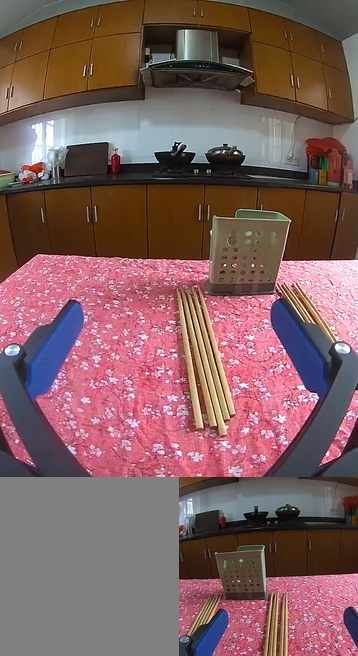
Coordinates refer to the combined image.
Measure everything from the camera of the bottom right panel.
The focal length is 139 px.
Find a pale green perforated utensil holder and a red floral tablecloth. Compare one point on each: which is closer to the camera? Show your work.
Pale green perforated utensil holder: pixel (243, 573), depth ~ 35.7 cm
Red floral tablecloth: pixel (354, 594), depth ~ 39.5 cm
Depths: 35.7 < 39.5
Closer to the camera: pale green perforated utensil holder
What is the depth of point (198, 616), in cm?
29.4
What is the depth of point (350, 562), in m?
1.656
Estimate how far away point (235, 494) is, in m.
1.719
